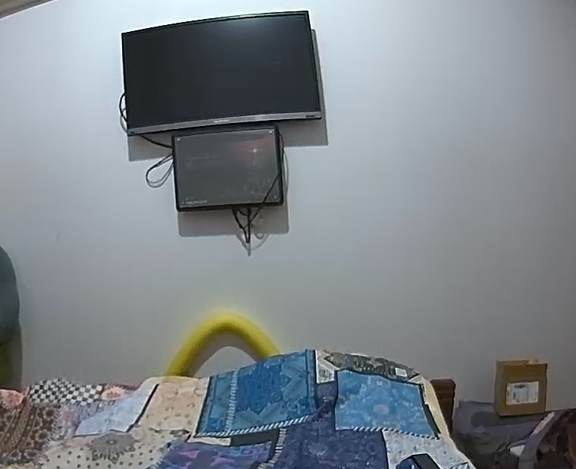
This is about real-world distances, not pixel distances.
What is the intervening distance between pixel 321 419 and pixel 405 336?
1.028 m

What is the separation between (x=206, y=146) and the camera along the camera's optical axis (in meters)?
1.675

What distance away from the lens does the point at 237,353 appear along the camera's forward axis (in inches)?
69.27

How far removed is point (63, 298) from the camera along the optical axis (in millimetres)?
1756

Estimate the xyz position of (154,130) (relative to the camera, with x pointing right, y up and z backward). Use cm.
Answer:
(-47.7, 40.2, -168.1)

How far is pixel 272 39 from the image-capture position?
1665mm

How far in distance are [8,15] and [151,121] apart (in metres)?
0.972

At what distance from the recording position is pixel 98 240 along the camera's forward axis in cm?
175.3

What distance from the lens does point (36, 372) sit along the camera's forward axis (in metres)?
1.762

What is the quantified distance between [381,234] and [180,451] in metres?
1.214

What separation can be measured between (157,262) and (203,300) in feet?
0.756

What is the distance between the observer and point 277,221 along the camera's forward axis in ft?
5.756

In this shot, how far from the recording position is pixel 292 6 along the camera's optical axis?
1728mm

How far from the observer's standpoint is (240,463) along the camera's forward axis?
641 millimetres

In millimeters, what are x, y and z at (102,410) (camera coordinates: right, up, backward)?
(-405, -384, -922)

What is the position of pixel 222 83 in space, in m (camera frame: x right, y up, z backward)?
(-0.219, 0.566, -1.670)

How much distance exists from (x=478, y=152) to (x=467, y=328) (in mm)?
688

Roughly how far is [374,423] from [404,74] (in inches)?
54.51
